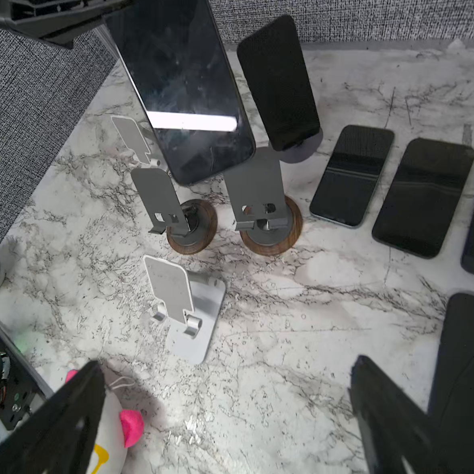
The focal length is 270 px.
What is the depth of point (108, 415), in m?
0.333
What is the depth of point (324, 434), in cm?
28.9
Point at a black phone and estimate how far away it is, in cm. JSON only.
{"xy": [415, 216], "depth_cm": 32.9}
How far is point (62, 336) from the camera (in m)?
0.478
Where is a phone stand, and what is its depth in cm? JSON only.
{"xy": [267, 215], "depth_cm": 33.7}
